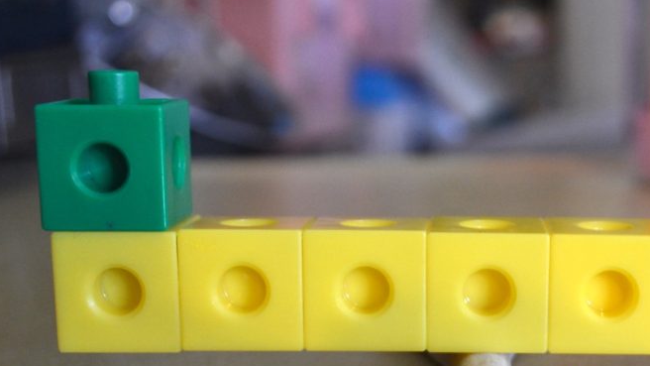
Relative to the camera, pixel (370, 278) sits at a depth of 26.2 cm.
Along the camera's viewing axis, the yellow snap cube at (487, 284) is 26.3 cm out.
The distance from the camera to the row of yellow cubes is 26.3 cm.
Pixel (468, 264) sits 25.7 cm from the camera.
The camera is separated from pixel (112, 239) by 25.5 cm.
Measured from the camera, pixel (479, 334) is 25.9 cm away.
